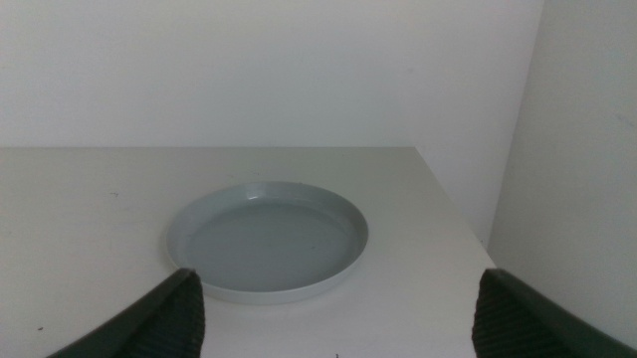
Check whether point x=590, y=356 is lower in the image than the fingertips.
Yes

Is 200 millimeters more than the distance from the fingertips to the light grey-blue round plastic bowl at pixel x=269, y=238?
No

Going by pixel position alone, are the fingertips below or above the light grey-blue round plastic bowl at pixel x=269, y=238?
Below

